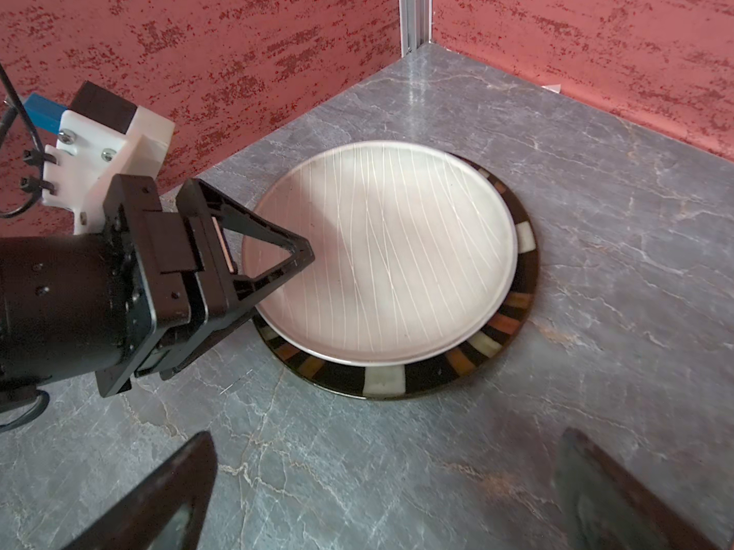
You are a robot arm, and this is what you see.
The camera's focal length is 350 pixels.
With the gripper as reference, the dark-rimmed striped plate seen at column 426, row 377 sits to the right.
Straight-line range from the fingertips to the large off-white plate seen at column 384, row 254: 19.1 centimetres.
